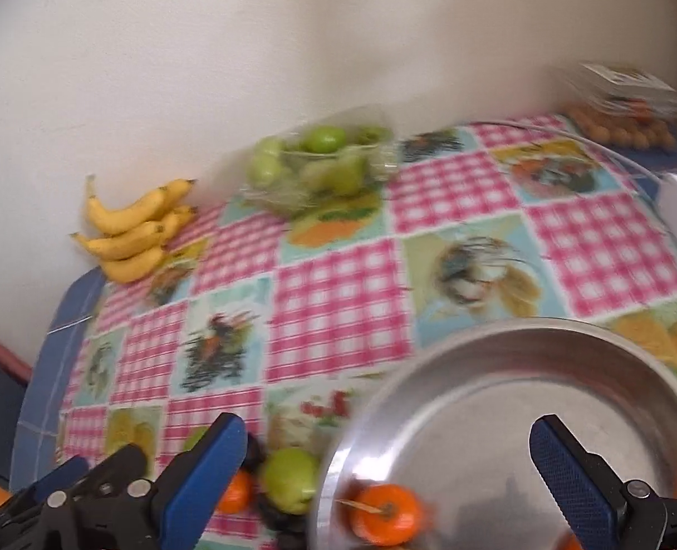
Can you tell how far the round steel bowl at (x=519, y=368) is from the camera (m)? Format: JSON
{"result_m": 0.189}
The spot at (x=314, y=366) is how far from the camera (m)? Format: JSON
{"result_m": 0.262}
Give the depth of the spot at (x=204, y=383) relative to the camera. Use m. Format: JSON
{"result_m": 0.296}
